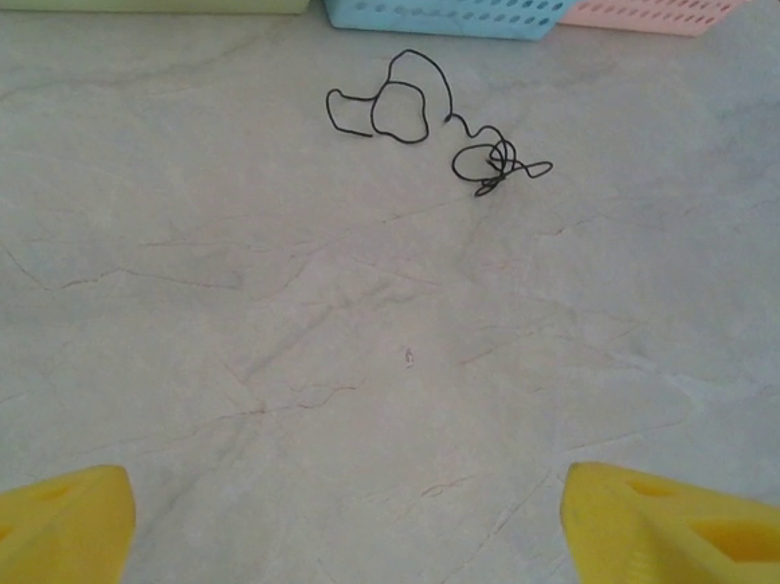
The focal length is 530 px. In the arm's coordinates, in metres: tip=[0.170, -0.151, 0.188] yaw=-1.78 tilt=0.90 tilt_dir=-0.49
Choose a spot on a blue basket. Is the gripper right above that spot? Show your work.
Blue basket: pixel (426, 2)
Going straight down, the gripper lands at: (222, 507)
Error right in the picture ≈ 0.107 m
Error up in the picture ≈ 0.321 m
Picture right, in the arm's axes = (cos(yaw), sin(yaw)) = (cos(-1.78), sin(-1.78)) = (-0.208, -0.978)
Picture up, in the arm's axes = (-sin(yaw), cos(yaw)) = (0.978, -0.208)
Move = error right × picture right + error up × picture up = 0.107 × (-0.208, -0.978) + 0.321 × (0.978, -0.208) = (0.292, -0.171) m
New position = tip + move = (0.170, -0.151) + (0.292, -0.171) = (0.462, -0.322) m
Distance to move = √(0.292² + (-0.171)²) = 0.338 m
Lined up (within 0.02 m)? 0.338 ≥ 0.02, so no
